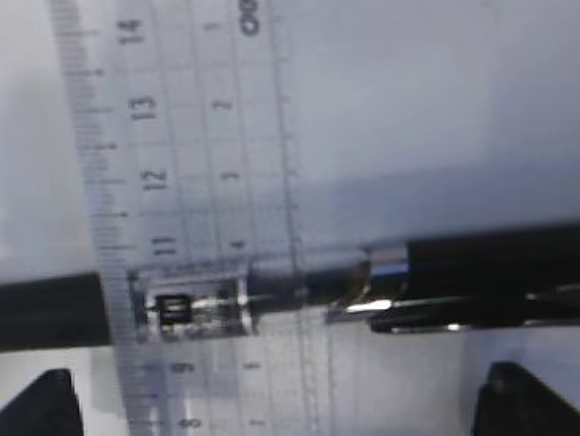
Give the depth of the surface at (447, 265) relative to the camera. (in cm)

11.1 cm

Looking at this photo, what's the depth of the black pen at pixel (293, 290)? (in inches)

4.5 in

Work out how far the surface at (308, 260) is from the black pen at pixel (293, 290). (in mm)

5 mm

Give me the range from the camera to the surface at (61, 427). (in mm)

106 mm

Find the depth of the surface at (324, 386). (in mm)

127 mm

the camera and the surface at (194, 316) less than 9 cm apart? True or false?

false

